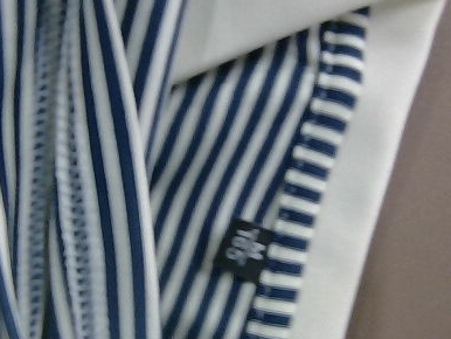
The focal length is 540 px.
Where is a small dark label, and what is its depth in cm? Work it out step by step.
Location: (243, 251)
Edges: (234, 274), (255, 223)
Size in pixels = √((255 − 234)² + (274 − 223)²) = 55 px
True size ≈ 1.4 cm
Distance from the camera = focal length × true size ÷ size in pixels = 540 × 1.4 ÷ 55 = 13.7 cm
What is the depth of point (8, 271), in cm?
12.0
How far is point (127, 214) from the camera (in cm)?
12.2
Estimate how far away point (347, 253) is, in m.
0.148
